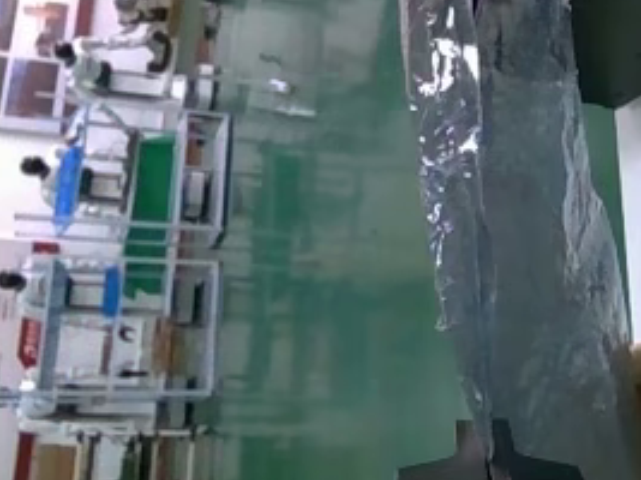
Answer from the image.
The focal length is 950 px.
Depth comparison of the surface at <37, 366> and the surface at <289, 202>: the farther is the surface at <37, 366>.
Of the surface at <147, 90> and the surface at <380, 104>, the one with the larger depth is the surface at <147, 90>.
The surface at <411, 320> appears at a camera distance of 3.17 m.
